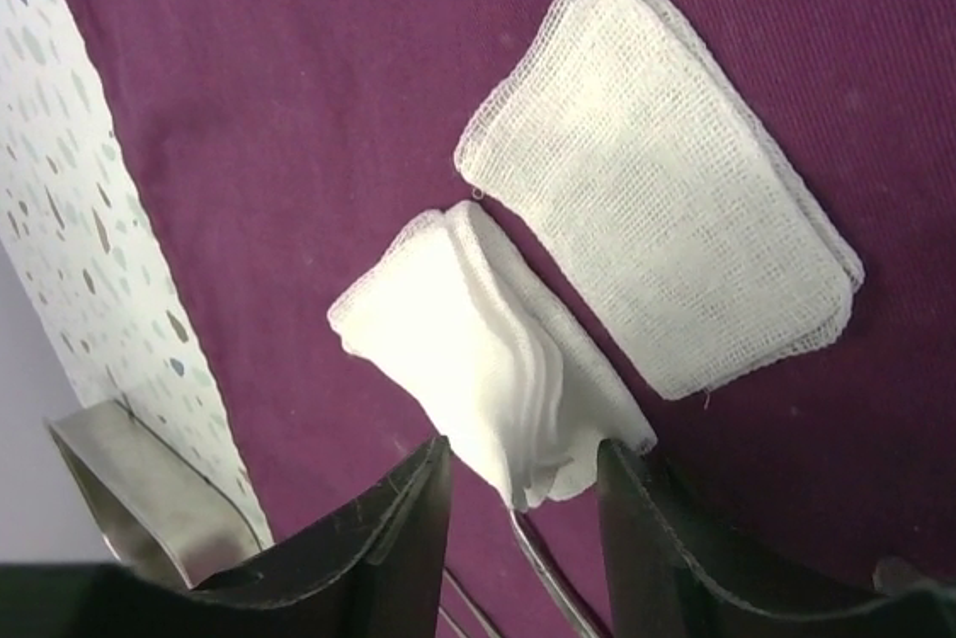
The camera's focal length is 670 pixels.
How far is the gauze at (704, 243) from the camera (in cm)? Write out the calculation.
Real span ≈ 6.9 cm
Endpoints: (530, 49), (802, 352)
Apparent span = √((802 − 530)² + (352 − 49)²) = 407 px
Distance = focal length × real span / apparent span = 670 × 6.9 / 407 = 11.4 cm
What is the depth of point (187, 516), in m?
0.390
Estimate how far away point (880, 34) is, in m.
0.081
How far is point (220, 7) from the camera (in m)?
0.173
